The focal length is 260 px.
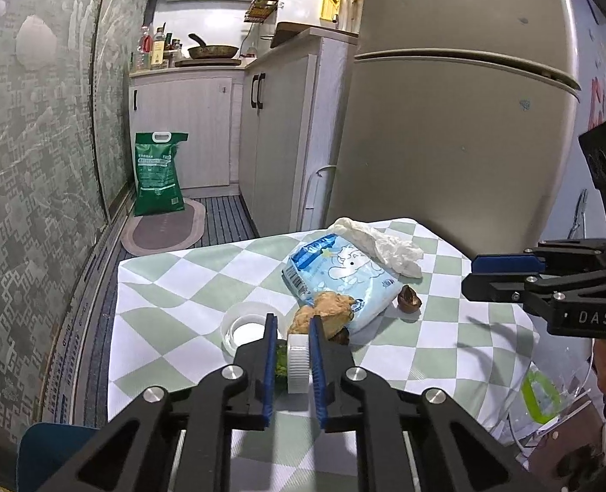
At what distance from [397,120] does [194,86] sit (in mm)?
1147

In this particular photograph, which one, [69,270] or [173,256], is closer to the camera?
[173,256]

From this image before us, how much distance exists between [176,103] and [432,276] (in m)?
1.342

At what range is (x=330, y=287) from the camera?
180 mm

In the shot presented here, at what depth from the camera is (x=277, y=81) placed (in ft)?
2.103

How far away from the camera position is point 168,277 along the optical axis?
6.80 inches

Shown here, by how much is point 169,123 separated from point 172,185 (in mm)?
328

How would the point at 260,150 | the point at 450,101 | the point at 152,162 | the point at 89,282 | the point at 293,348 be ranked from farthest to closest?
1. the point at 152,162
2. the point at 260,150
3. the point at 89,282
4. the point at 450,101
5. the point at 293,348

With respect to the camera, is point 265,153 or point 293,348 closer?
point 293,348

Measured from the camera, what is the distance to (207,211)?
1.261m

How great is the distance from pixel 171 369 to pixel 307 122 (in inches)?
20.45

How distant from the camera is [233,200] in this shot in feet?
4.608

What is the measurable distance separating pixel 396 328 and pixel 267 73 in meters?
0.863

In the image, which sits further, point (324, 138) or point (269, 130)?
point (269, 130)

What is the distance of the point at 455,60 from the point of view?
212 millimetres

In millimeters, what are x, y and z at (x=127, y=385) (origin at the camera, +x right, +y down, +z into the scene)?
(-82, 64, 89)

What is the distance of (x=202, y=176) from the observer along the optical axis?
1327 millimetres

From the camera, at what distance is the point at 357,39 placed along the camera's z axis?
384mm

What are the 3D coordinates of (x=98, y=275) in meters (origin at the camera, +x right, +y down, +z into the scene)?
(-0.683, 0.093, 0.680)

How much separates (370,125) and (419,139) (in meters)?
0.122

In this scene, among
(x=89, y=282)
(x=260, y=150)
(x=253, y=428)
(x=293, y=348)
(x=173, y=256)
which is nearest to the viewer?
(x=253, y=428)

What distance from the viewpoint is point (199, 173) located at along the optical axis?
4.300 feet

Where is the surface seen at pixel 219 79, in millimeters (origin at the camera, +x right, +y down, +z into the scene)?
(-407, -836, 1066)
